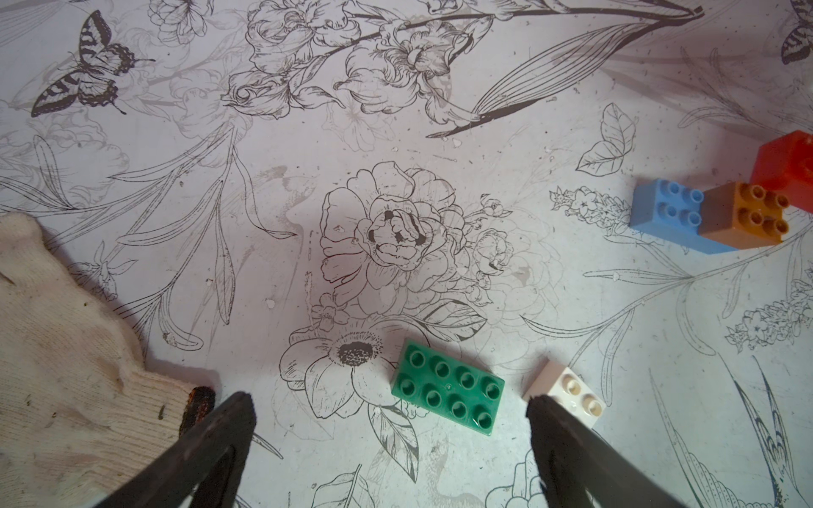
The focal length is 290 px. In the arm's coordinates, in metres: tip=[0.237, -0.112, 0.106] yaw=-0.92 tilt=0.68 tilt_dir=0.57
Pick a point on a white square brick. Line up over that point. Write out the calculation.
White square brick: at (557, 382)
Spot straight below the gripper: (384, 362)
Offset right in the picture ≈ 0.107 m
Offset up in the picture ≈ -0.010 m
Picture right, in the arm's axes = (cos(yaw), sin(yaw)) = (cos(-0.92), sin(-0.92)) = (0.606, -0.796)
Picture up, in the arm's axes = (-sin(yaw), cos(yaw)) = (0.796, 0.606)
Move = offset right × picture right + offset up × picture up = 0.107 × (0.606, -0.796) + (-0.010) × (0.796, 0.606) = (0.057, -0.091) m
Goal = tip + move = (0.237, -0.112) + (0.057, -0.091) = (0.294, -0.203) m
Length of the move = √(0.057² + (-0.091)²) = 0.107 m
Lined up to begin with (within 0.02 m)? 0.107 ≥ 0.02, so no
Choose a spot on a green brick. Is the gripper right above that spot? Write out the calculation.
Green brick: at (436, 382)
Spot straight below the gripper: (384, 362)
Offset right in the picture ≈ 0.031 m
Offset up in the picture ≈ -0.009 m
Picture right, in the arm's axes = (cos(yaw), sin(yaw)) = (cos(-0.92), sin(-0.92)) = (0.606, -0.796)
Picture up, in the arm's axes = (-sin(yaw), cos(yaw)) = (0.796, 0.606)
Move = offset right × picture right + offset up × picture up = 0.031 × (0.606, -0.796) + (-0.009) × (0.796, 0.606) = (0.012, -0.030) m
Goal = tip + move = (0.237, -0.112) + (0.012, -0.030) = (0.249, -0.142) m
Length of the move = √(0.012² + (-0.030)²) = 0.032 m
Lined up (within 0.02 m)? 0.032 ≥ 0.02, so no
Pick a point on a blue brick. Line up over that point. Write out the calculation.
Blue brick: at (665, 216)
Spot straight below the gripper: (384, 362)
Offset right in the picture ≈ 0.190 m
Offset up in the picture ≈ 0.090 m
Picture right, in the arm's axes = (cos(yaw), sin(yaw)) = (cos(-0.92), sin(-0.92)) = (0.606, -0.796)
Picture up, in the arm's axes = (-sin(yaw), cos(yaw)) = (0.796, 0.606)
Move = offset right × picture right + offset up × picture up = 0.190 × (0.606, -0.796) + 0.090 × (0.796, 0.606) = (0.187, -0.097) m
Goal = tip + move = (0.237, -0.112) + (0.187, -0.097) = (0.424, -0.209) m
Length of the move = √(0.187² + (-0.097)²) = 0.211 m
Lined up to begin with (within 0.02 m)? 0.211 ≥ 0.02, so no
